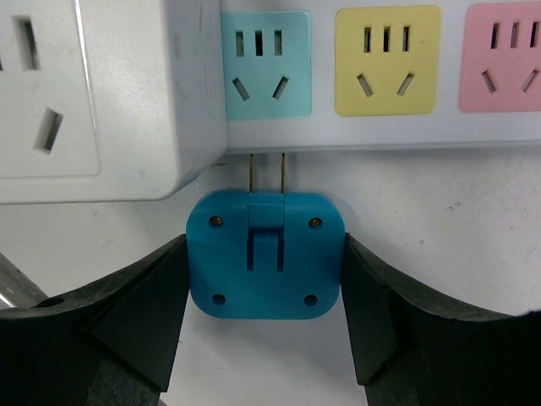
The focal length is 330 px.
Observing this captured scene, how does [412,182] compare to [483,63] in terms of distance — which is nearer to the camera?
[483,63]

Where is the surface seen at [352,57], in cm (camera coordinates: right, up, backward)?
(2.5, 4.7, -10.8)

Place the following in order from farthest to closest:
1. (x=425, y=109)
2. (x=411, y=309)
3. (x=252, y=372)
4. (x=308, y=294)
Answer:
(x=252, y=372)
(x=308, y=294)
(x=425, y=109)
(x=411, y=309)

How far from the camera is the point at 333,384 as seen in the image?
0.173m

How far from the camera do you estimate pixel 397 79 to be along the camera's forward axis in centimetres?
10.9

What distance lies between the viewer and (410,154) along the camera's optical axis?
0.145 meters

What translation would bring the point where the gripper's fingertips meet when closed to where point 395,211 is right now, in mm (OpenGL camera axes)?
(59, 14, -1)

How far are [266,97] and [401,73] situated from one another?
0.045 meters

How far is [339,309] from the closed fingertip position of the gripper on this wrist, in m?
0.051

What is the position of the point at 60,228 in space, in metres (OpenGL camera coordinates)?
(-0.102, -0.013, -0.154)

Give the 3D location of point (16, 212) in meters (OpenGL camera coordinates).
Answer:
(-0.121, -0.005, -0.153)

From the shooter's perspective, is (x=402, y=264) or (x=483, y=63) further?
(x=402, y=264)

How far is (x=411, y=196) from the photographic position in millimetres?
149

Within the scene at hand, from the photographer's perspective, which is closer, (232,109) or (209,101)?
(209,101)

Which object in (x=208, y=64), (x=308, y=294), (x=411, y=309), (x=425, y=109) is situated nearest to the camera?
(x=411, y=309)

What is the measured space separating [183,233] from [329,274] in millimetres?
69

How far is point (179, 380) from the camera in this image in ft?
0.567

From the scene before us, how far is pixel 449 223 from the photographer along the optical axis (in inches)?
5.98

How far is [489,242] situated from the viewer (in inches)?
6.06

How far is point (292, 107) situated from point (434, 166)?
75mm

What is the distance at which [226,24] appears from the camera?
106mm

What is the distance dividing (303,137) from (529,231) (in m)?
0.120

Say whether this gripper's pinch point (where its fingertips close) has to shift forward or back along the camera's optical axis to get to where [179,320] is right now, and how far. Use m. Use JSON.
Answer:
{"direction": "back", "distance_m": 0.024}

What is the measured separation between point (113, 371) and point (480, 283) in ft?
0.522

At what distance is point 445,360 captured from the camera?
0.055 metres

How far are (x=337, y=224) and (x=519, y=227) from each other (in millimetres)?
91

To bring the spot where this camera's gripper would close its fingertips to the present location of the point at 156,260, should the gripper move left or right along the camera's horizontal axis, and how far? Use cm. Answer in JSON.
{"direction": "left", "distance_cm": 3.4}
